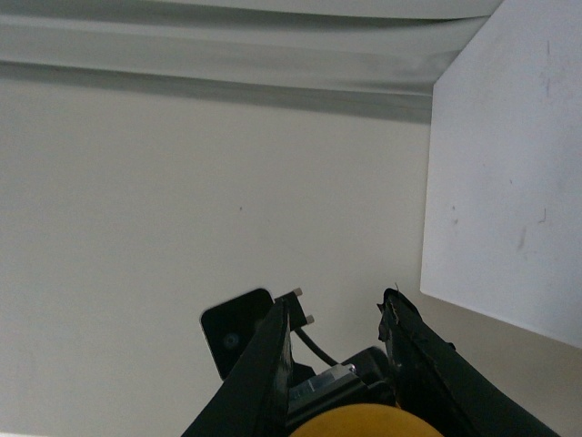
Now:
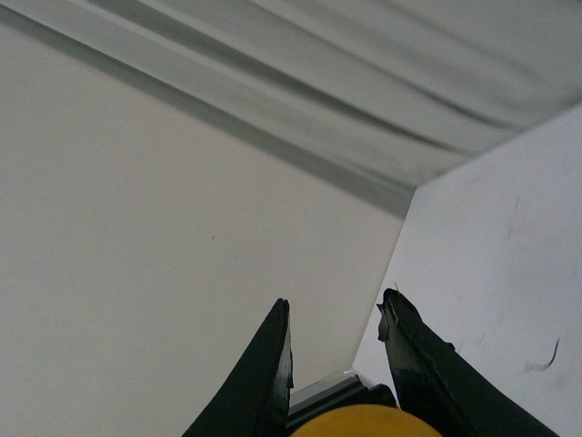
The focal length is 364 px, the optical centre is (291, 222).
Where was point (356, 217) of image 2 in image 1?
[378, 138]
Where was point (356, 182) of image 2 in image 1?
[366, 102]
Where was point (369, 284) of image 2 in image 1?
[414, 202]
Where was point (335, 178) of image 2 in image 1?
[342, 106]
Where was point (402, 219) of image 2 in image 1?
[428, 124]
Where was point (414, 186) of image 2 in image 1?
[430, 83]
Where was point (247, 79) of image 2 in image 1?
[210, 32]
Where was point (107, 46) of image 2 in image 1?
[71, 56]
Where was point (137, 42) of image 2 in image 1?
[92, 39]
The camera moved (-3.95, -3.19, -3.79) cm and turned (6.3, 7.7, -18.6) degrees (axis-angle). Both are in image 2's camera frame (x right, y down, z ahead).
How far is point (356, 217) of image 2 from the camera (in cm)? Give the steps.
In image 1: (378, 138)
Lens distortion: small
With the camera's turn undone = (378, 138) rotated by (-6.3, -7.7, 18.6) degrees = (342, 203)
Parallax in x = 342 − 356 = -14 px
Pixels from centre = 342 − 291 = 51 px
Depth = (focal length × move right − pixels from centre × move ahead) / parallax = (364 × (-3.95) − 51 × (-3.79)) / (-14) = (-1437.8 − (-193.29)) / (-14) = -1244.51 / (-14) = 88.9 cm
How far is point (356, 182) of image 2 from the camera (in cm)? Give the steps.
In image 1: (366, 102)
Lens distortion: small
With the camera's turn undone = (366, 102) rotated by (-6.3, -7.7, 18.6) degrees = (342, 167)
Parallax in y = 167 − 182 = -15 px
Pixels from centre = 167 − 222 = -55 px
Depth = (focal length × move down − pixels from centre × move ahead) / parallax = (364 × (-3.19) − (-55) × (-3.79)) / (-15) = (-1161.16 − 208.45) / (-15) = -1369.61 / (-15) = 91.3 cm
